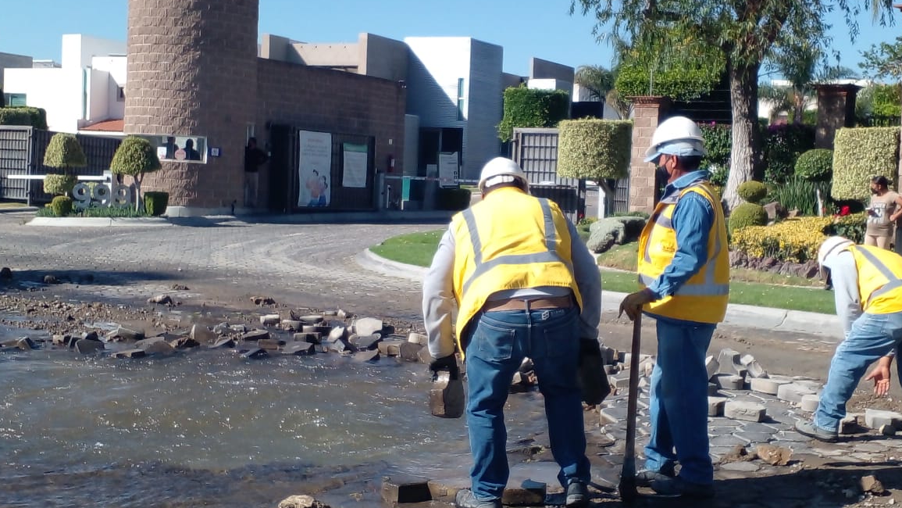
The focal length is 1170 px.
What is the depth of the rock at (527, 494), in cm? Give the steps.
Endpoints: (503, 494), (547, 494)
Physical size ≈ 21.1 cm
Size in pixels = 547 − 503 = 44 px
Depth = focal length × physical size / size in pixels = 1170 × 21.1 / 44 = 561.1 cm
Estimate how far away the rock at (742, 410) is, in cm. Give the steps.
Endpoints: (723, 408), (766, 413)
Physical size ≈ 28.6 cm
Size in pixels = √((766 − 723)² + (413 − 408)²) = 43 px
Depth = focal length × physical size / size in pixels = 1170 × 28.6 / 43 = 778.2 cm
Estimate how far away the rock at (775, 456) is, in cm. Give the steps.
Endpoints: (754, 451), (792, 459)
Physical size ≈ 22.0 cm
Size in pixels = √((792 − 754)² + (459 − 451)²) = 39 px
Depth = focal length × physical size / size in pixels = 1170 × 22.0 / 39 = 660.0 cm
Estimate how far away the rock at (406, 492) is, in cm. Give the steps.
Endpoints: (380, 492), (431, 492)
Physical size ≈ 24.6 cm
Size in pixels = 431 − 380 = 51 px
Depth = focal length × physical size / size in pixels = 1170 × 24.6 / 51 = 564.4 cm
